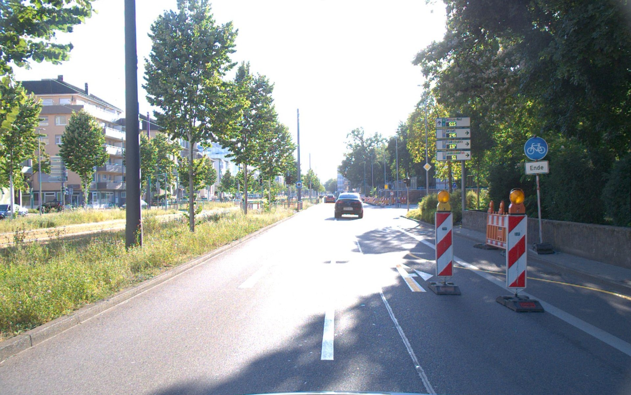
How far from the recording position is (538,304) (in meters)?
7.46

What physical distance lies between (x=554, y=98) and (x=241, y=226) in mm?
12134

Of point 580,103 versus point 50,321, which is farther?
point 580,103

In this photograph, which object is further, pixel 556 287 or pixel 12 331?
pixel 556 287

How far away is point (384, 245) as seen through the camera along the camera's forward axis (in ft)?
55.9

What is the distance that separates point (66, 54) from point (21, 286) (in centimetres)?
289

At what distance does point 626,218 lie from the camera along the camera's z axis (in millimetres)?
13077

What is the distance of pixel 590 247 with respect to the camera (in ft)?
40.9

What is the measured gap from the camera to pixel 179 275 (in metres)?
10.2

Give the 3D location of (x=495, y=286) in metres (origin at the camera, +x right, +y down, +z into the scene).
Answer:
(3.00, 1.51, 9.09)

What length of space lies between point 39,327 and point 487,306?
5.85 meters

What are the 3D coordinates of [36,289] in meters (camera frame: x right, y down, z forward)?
(-3.46, 1.11, 6.47)

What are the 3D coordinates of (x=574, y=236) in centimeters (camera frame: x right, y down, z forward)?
(635, 101, 1326)

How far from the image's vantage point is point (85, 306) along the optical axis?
6.79 metres

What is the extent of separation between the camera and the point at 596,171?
15699mm

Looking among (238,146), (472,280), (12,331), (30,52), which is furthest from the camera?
(238,146)

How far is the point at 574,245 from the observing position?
13294mm

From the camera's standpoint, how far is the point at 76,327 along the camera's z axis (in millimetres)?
6205

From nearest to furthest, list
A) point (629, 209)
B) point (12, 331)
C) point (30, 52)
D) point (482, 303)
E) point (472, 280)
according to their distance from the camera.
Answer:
1. point (12, 331)
2. point (30, 52)
3. point (482, 303)
4. point (472, 280)
5. point (629, 209)

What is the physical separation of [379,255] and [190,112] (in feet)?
23.8

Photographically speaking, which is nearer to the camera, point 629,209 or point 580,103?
point 629,209

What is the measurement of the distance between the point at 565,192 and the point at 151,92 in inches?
526

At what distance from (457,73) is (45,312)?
19214mm
